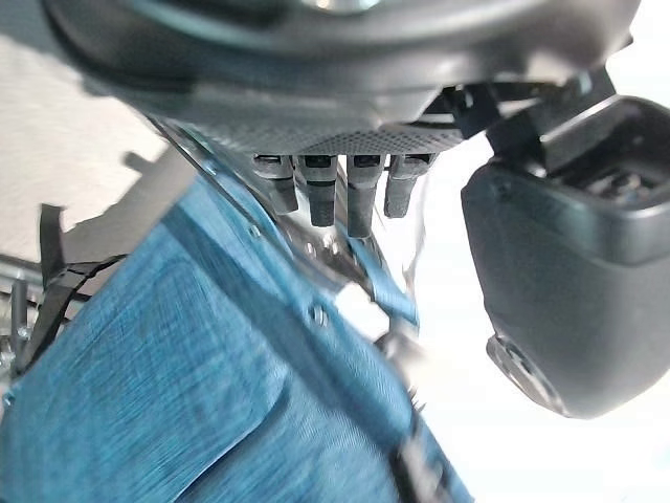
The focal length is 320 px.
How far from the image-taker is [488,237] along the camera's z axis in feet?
0.284

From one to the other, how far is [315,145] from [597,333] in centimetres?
8.5

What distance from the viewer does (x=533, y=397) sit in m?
0.115

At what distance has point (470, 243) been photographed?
96 millimetres

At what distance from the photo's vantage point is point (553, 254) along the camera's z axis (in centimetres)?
7.2

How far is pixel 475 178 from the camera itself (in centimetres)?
8.1

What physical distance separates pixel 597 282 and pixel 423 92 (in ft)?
0.179

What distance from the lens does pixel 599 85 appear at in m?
0.064

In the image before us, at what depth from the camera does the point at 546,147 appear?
0.067m

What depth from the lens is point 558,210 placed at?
65mm

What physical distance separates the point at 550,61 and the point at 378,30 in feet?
0.112

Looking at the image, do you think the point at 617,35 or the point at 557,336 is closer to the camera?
the point at 617,35

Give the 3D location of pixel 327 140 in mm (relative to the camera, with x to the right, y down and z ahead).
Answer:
(-6, -32, 84)

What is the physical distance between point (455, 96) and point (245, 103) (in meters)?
0.045

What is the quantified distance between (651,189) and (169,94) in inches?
3.81

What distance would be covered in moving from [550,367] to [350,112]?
0.299 feet

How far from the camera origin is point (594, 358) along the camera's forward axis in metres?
0.082

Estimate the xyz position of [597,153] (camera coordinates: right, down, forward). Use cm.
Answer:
(5.2, -2.3, 6.7)

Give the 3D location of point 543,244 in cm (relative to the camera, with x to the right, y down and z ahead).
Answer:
(4.4, -0.4, 7.2)

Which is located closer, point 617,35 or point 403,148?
point 617,35

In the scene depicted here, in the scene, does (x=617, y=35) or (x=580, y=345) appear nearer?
(x=617, y=35)
